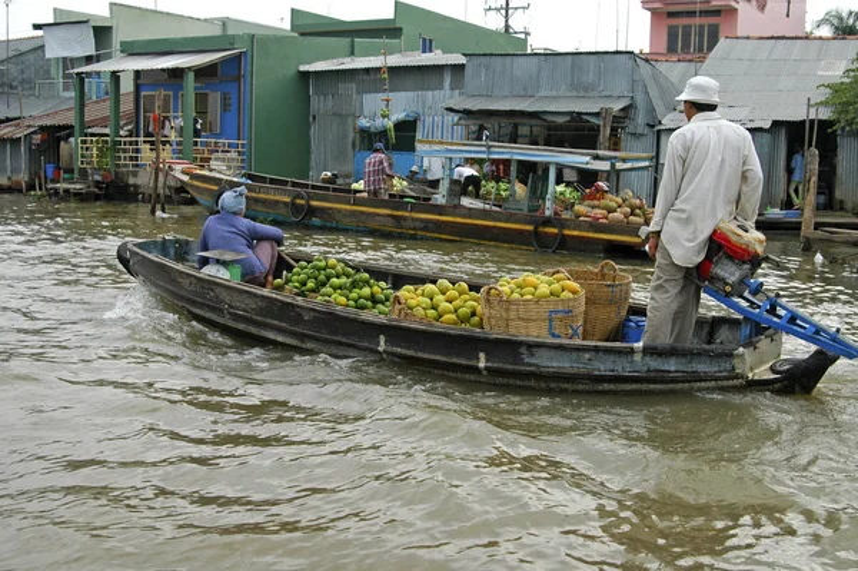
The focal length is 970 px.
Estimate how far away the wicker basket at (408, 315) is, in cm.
777.3
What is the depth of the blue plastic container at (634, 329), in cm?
760.2
